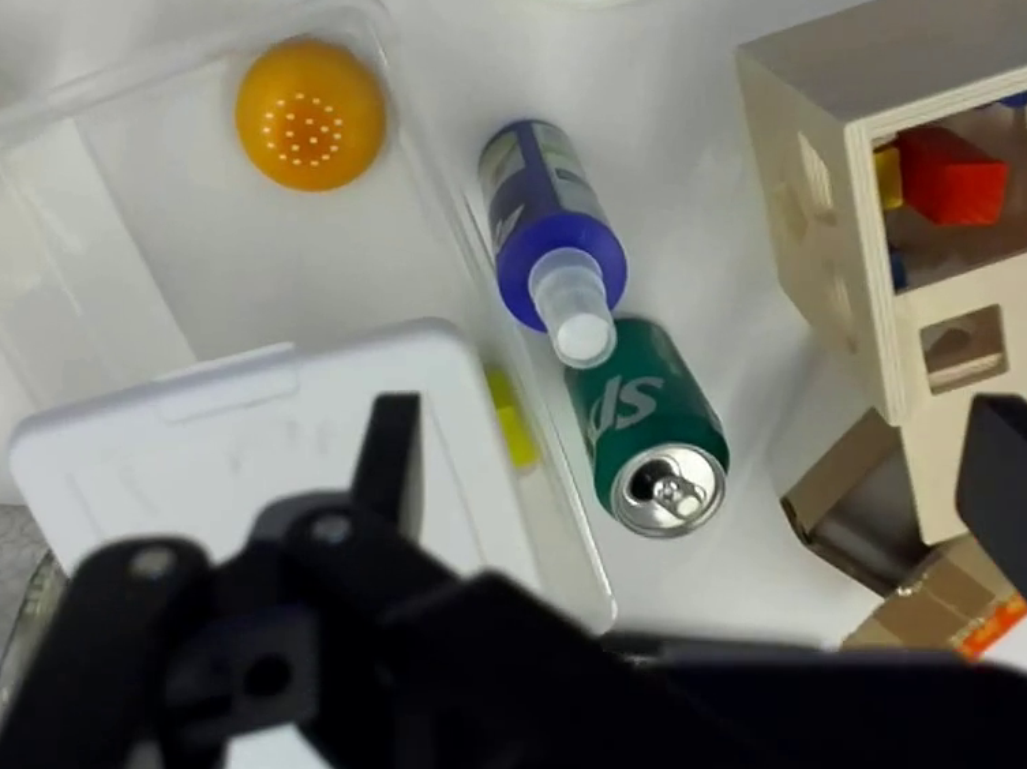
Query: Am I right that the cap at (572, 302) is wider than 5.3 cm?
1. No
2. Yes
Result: 1.
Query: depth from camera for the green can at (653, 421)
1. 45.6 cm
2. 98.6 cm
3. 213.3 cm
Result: 1.
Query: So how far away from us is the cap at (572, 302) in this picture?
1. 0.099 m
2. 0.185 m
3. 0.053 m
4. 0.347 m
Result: 4.
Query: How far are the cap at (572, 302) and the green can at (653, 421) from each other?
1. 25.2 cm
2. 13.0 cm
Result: 2.
